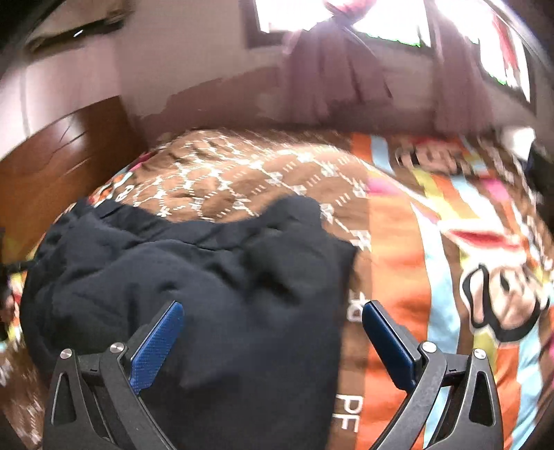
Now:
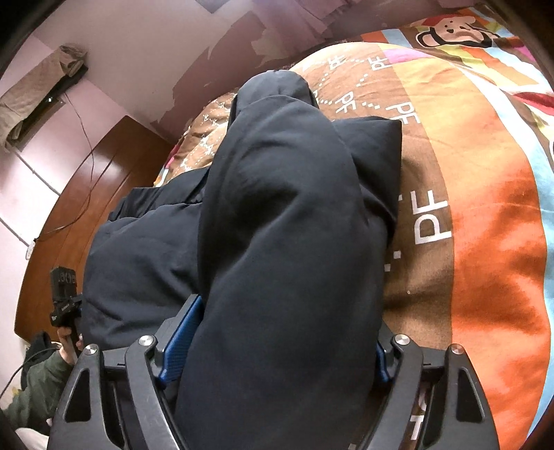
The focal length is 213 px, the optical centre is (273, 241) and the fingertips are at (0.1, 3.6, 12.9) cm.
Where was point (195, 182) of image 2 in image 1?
[204, 232]
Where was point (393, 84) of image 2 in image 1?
[362, 213]
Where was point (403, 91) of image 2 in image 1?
[367, 221]
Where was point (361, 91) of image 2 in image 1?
[337, 209]
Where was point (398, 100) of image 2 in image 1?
[361, 227]
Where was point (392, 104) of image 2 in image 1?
[355, 228]
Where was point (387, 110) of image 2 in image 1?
[351, 233]
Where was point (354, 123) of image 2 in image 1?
[334, 243]
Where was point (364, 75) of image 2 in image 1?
[344, 194]
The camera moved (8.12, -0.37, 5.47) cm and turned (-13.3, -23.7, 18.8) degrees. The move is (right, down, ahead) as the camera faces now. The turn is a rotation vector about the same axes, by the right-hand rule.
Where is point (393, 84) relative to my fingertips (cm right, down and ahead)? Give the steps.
Match in image 1: (362, 213)
Lens distortion: too large to triangulate
Depth: about 13.6 cm
Right of the camera: about 11.3 cm
Down from the camera: about -14.8 cm
From the fingertips = (right, down, depth) - fingertips = (11.3, -14.8, 13.6) - (0.1, 3.6, 12.9) = (11.2, -18.4, 0.7) cm
Is that point where the fingertips would close? no
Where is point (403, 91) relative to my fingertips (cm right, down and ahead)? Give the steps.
Match in image 1: (367, 221)
Lens distortion: too large to triangulate
Depth: about 12.7 cm
Right of the camera: about 11.5 cm
Down from the camera: about -13.3 cm
From the fingertips = (right, down, depth) - fingertips = (11.5, -13.3, 12.7) - (0.1, 3.6, 12.9) = (11.4, -16.9, -0.2) cm
Is that point where the fingertips would close? no
